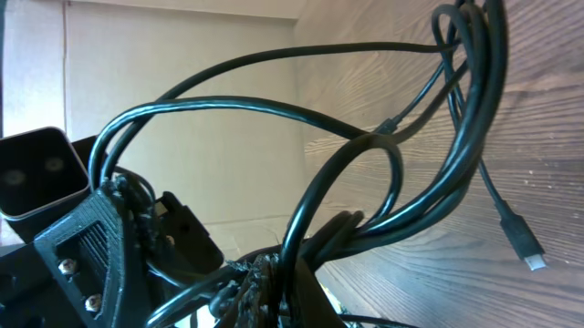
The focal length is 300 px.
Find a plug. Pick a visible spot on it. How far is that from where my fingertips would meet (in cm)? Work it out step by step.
Where the fingertips would meet: pixel (289, 271), depth ≈ 9.5 cm
Plug: pixel (520, 235), depth ≈ 28.7 cm
Ahead = object depth − fingertip depth = 28.7 − 9.5 = 19.2 cm
Right of the fingertips ≈ 22.6 cm
Down from the fingertips ≈ 3.7 cm
Total distance = √(ahead² + right² + down²) = √(19.2² + 22.6² + 3.7²) = 29.9 cm
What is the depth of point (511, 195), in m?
0.294
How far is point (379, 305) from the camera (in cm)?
56.5
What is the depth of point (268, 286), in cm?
7.2
